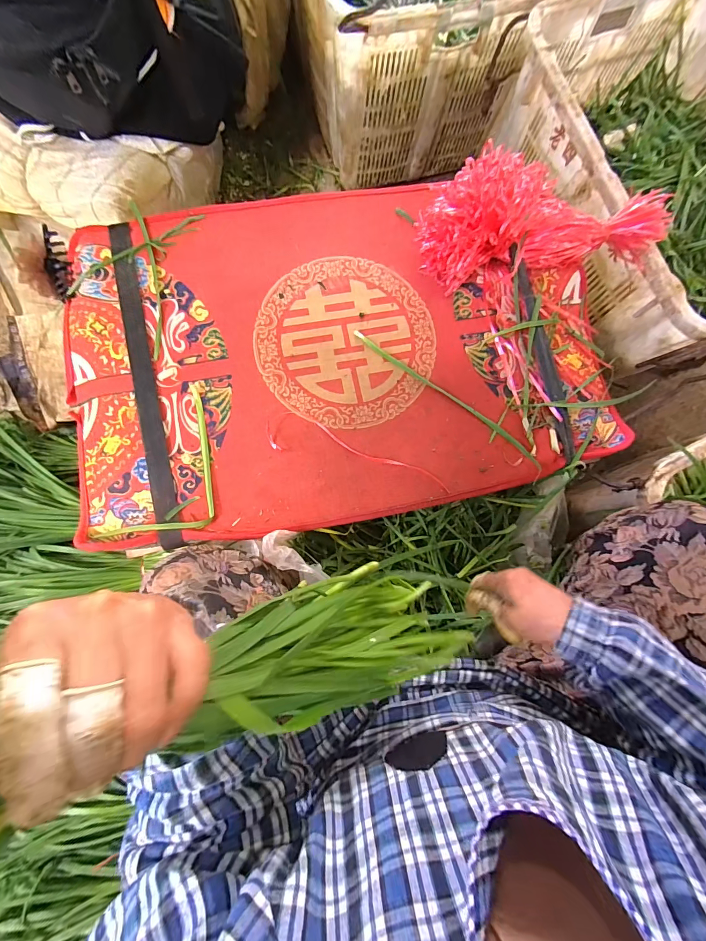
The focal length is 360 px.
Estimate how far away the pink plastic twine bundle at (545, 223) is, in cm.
51.5
